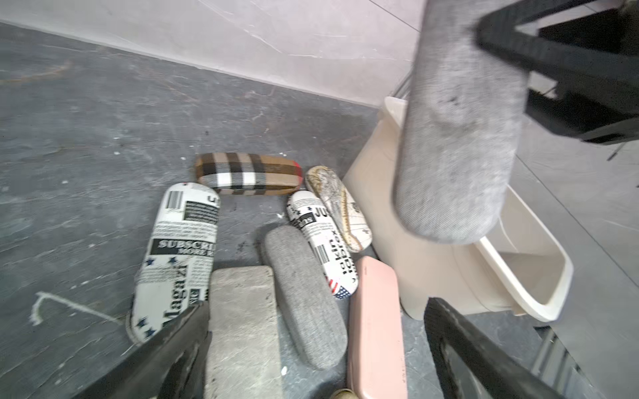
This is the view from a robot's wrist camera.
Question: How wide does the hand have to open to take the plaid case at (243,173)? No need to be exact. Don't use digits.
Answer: six centimetres

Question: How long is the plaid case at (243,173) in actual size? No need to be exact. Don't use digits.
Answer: sixteen centimetres

